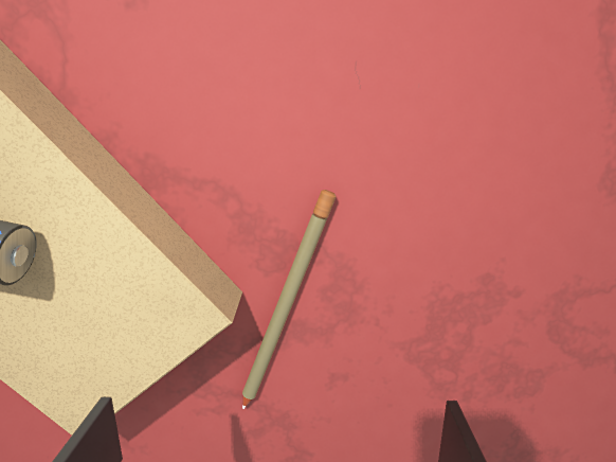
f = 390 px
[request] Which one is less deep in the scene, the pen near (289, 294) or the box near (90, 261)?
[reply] box
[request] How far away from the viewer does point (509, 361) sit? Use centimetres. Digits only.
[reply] 19.9
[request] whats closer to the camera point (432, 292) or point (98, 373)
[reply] point (98, 373)
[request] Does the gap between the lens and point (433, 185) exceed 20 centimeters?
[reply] no
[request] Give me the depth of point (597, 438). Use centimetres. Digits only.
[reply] 21.4
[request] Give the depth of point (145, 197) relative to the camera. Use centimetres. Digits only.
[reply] 16.6
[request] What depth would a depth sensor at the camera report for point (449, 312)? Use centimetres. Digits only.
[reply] 19.0
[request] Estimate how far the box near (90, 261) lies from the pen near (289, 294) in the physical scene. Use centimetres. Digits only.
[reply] 8.1
